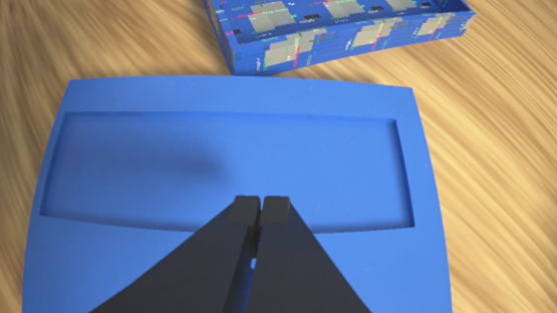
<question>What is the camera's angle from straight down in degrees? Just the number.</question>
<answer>24</answer>
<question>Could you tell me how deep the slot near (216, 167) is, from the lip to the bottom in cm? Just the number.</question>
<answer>0.4</answer>
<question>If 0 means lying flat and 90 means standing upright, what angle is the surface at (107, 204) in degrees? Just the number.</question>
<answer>0</answer>
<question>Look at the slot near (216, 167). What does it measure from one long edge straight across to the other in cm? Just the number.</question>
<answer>5.3</answer>
